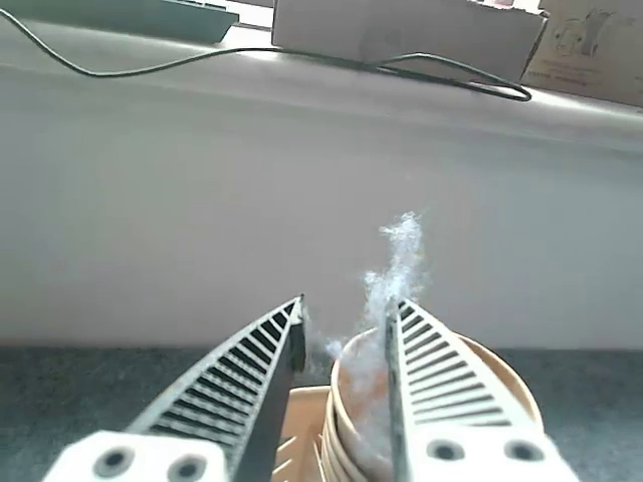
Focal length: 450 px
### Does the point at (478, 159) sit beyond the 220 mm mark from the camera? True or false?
true

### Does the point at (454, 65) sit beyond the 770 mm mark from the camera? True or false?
false

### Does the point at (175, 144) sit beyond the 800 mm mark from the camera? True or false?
false

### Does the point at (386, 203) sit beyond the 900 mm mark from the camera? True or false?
false

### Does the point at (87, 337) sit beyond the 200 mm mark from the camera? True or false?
true

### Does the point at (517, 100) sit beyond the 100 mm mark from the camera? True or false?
true

